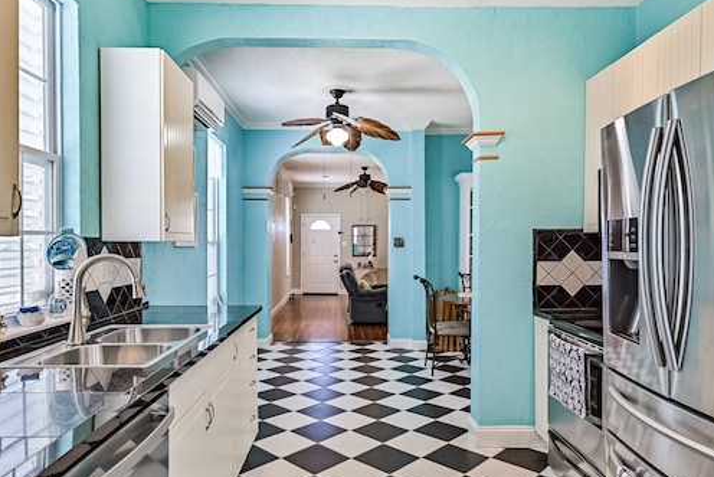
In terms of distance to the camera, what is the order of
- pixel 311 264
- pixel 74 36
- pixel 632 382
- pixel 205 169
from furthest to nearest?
1. pixel 311 264
2. pixel 205 169
3. pixel 74 36
4. pixel 632 382

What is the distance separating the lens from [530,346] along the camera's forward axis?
310 centimetres

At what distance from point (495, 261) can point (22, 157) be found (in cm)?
251

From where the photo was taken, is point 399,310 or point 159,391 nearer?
point 159,391

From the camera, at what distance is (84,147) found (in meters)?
2.22

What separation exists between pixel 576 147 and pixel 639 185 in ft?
4.76

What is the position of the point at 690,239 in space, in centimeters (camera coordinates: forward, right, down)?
(146, 96, 0)

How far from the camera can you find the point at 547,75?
3.09 meters

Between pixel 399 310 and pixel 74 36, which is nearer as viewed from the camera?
pixel 74 36

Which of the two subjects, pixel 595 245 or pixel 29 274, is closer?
pixel 29 274

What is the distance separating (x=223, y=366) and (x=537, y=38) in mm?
2626

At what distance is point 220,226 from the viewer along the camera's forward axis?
540 cm

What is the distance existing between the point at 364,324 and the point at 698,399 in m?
6.56

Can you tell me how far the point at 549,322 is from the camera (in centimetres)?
290

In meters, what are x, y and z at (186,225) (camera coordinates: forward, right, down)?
(2.82, -0.97, -0.07)

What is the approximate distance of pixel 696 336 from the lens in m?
1.45

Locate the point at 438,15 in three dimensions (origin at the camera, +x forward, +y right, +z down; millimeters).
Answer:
(3053, 493, -1359)

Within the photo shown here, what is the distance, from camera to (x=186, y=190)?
2802mm

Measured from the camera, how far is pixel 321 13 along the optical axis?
300 centimetres

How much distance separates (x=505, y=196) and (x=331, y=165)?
6.49m

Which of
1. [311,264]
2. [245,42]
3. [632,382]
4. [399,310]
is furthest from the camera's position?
[311,264]

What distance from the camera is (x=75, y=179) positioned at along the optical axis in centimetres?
217

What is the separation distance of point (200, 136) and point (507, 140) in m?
2.40
